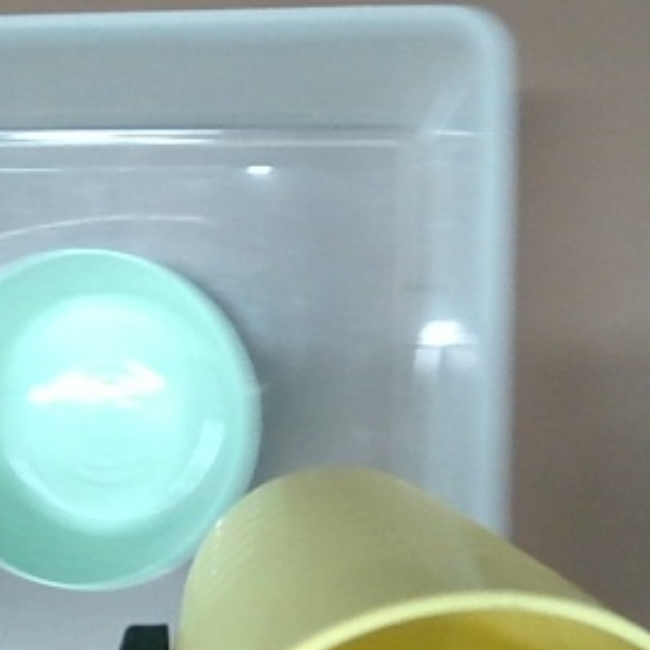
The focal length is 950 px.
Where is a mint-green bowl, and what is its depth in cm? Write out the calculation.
Position in the image: (86, 406)
Endpoints: (28, 575), (153, 264)
Apparent size = sqrt((153 - 28)**2 + (575 - 264)**2) = 335 px
True size ~ 12.8 cm
Distance from the camera = focal length * true size / apparent size = 950 * 12.8 / 335 = 36.3 cm
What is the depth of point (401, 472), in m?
0.368
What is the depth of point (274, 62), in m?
0.303
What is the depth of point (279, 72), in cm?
31.0
